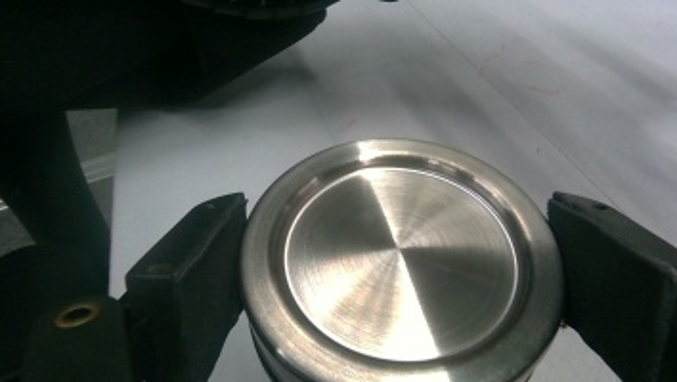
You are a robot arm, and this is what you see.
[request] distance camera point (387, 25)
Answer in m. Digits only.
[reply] 0.271
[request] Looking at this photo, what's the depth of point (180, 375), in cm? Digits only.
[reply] 6.7
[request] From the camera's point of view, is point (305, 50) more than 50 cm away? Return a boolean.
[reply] False
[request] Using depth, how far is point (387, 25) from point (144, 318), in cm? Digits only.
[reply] 25.0
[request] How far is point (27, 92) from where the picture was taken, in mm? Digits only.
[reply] 200
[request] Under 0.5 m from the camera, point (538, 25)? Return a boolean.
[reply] True
